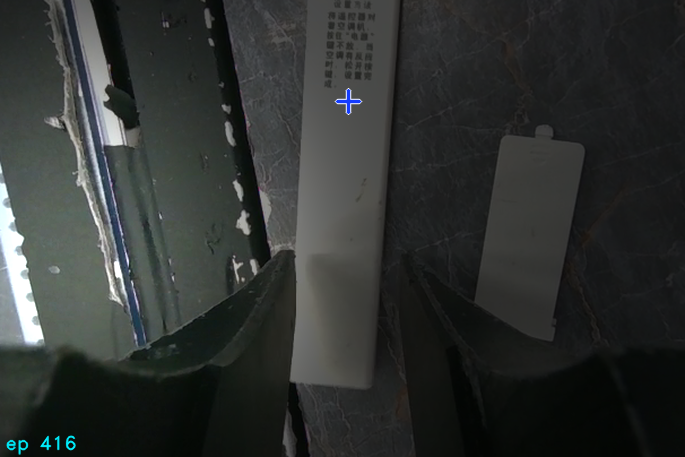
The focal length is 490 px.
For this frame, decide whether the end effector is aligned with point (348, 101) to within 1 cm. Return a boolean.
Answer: false
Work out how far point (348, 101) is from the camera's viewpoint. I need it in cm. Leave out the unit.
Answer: 15.5
